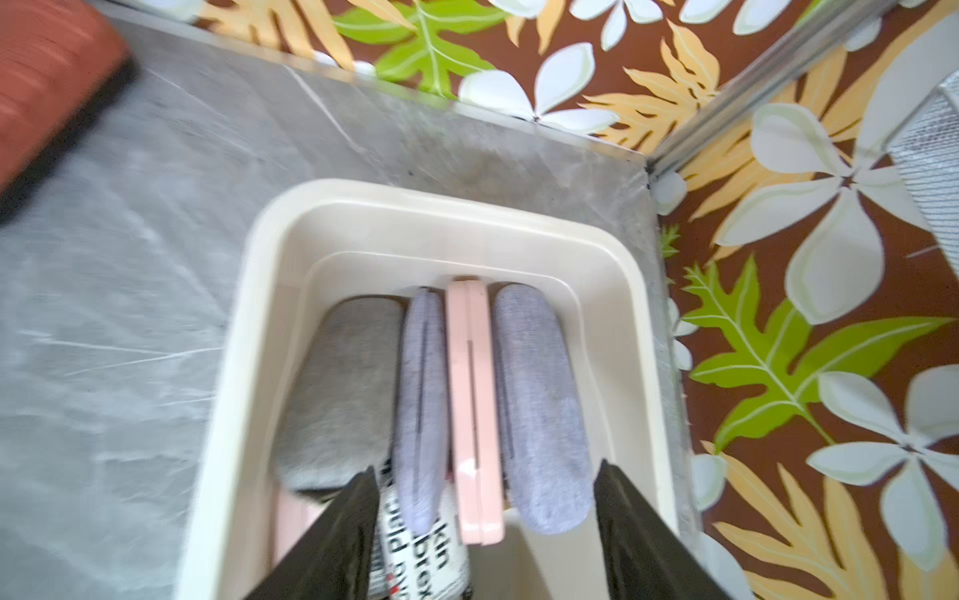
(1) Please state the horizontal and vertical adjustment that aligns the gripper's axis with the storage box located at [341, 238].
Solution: Shift 0.082 metres left and 0.029 metres up.
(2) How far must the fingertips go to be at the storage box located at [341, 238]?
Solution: My estimate: 0.156 metres.
